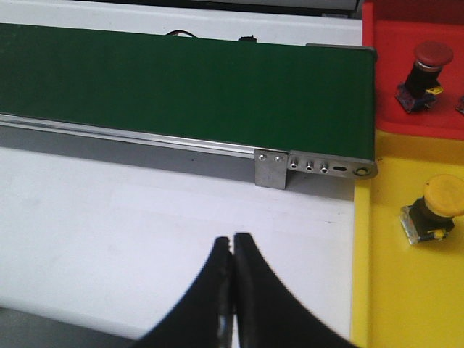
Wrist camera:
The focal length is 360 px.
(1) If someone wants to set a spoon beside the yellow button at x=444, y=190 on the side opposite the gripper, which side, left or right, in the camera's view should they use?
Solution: right
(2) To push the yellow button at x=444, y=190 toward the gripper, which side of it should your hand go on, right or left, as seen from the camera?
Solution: right
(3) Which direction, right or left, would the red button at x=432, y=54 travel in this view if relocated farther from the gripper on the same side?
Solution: right
